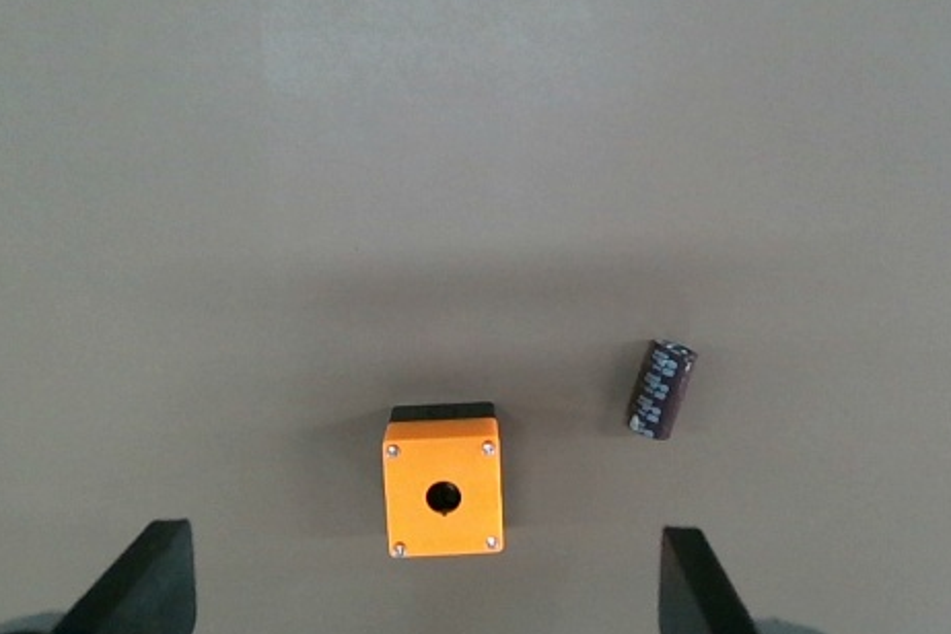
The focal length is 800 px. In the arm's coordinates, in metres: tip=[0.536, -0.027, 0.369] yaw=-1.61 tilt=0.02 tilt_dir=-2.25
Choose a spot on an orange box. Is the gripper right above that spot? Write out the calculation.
Orange box: at (443, 447)
Where the gripper would land: (454, 273)
Gap right in the image ≈ -0.008 m
Gap up in the image ≈ -0.100 m
Image right, in the arm's axes = (cos(yaw), sin(yaw)) = (cos(-1.61), sin(-1.61)) = (-0.039, -0.999)
Image up, in the arm's axes = (-sin(yaw), cos(yaw)) = (0.999, -0.039)
Move = gap right * image right + gap up * image up = -0.008 * (-0.039, -0.999) + (-0.100) * (0.999, -0.039) = (-0.100, 0.012) m
New position = tip + move = (0.536, -0.027) + (-0.100, 0.012) = (0.436, -0.015) m
Distance to move = sqrt((-0.100)^2 + 0.012^2) = 0.101 m
Lined up (within 0.02 m)? 0.101 >= 0.02, so no
